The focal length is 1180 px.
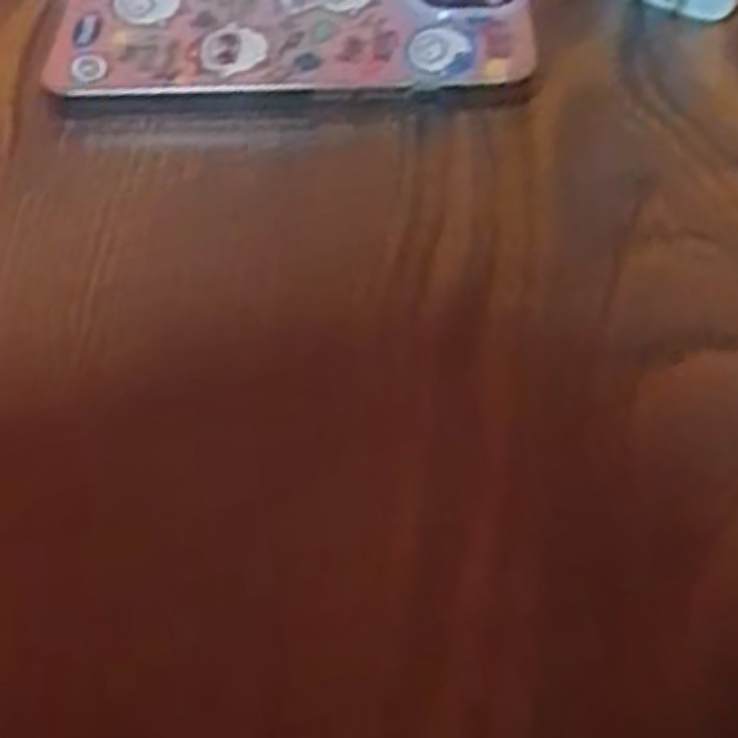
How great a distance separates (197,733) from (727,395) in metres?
0.133

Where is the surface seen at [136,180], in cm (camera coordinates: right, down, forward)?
(-6.3, -5.1, 31.6)

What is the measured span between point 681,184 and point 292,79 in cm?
10.9

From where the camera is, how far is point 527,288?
0.285m

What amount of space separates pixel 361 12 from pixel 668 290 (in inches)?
5.06

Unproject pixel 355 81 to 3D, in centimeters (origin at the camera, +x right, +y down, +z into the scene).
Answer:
(-0.4, -8.0, 32.7)

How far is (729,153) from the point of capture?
31.7 centimetres

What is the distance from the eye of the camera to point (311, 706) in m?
0.213

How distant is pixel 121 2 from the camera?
0.355 m

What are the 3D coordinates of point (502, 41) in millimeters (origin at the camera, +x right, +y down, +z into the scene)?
(37, -93, 334)

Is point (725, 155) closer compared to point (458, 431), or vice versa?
point (458, 431)

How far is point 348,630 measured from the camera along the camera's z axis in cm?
22.3

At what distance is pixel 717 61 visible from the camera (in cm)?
34.3

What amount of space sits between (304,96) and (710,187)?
11.1cm

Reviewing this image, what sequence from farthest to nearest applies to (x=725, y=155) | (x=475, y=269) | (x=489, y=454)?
(x=725, y=155), (x=475, y=269), (x=489, y=454)

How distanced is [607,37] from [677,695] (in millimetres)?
210

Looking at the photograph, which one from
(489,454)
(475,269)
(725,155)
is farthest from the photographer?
(725,155)

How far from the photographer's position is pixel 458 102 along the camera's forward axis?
1.069 feet

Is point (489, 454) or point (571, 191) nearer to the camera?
point (489, 454)

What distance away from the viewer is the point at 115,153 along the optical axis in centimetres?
32.7

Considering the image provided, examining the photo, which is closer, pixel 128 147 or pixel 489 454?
pixel 489 454

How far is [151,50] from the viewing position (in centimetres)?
33.3

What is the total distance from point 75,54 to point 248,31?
5.0 cm
